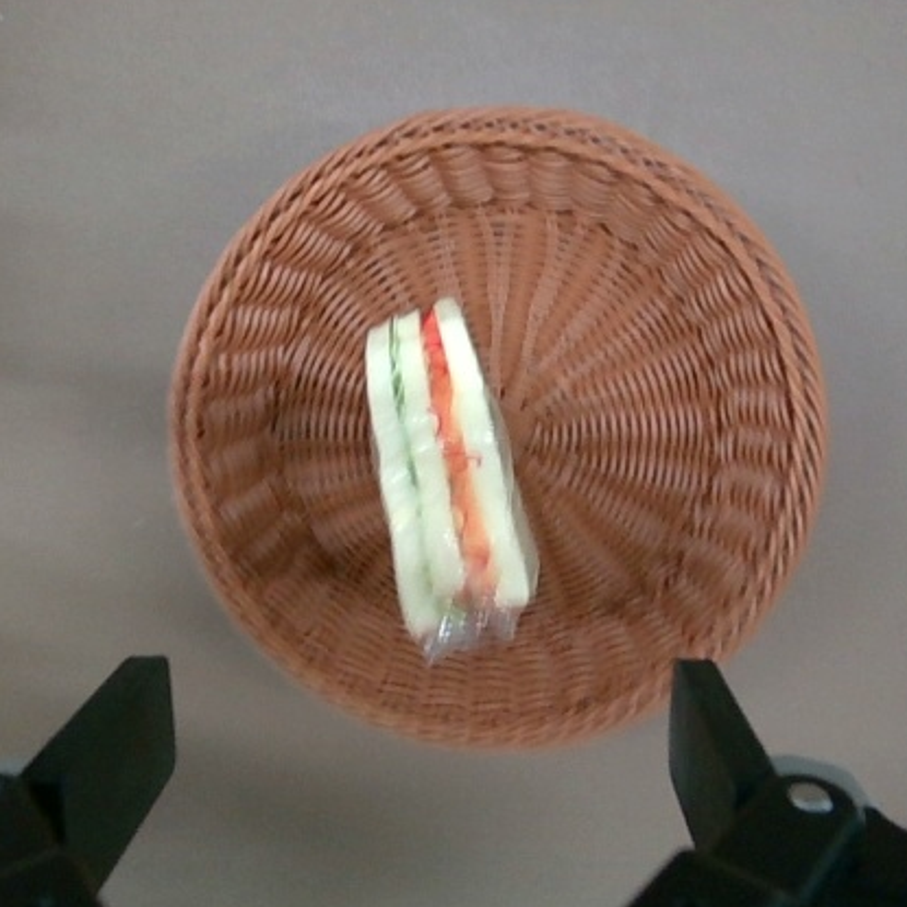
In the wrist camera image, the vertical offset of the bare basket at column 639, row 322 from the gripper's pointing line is 2 inches up.
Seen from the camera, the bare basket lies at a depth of 16 inches.
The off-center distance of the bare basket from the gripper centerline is 3 inches right.
